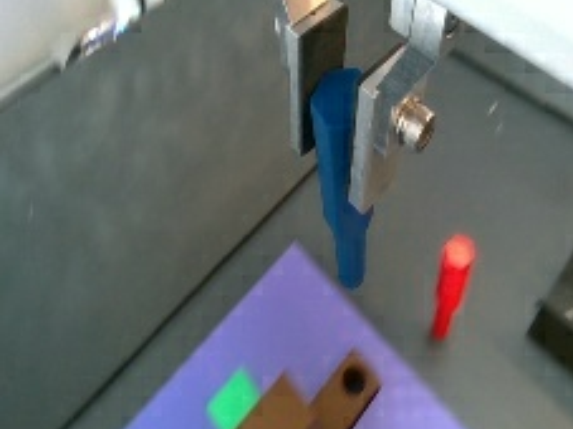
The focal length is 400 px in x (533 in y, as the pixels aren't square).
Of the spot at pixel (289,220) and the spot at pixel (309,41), the spot at pixel (309,41) is higher.
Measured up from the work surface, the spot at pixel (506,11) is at thirty-three centimetres.
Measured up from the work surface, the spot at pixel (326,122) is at twenty-seven centimetres.
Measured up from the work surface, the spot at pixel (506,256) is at zero centimetres.
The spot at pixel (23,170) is thirteen centimetres above the work surface.
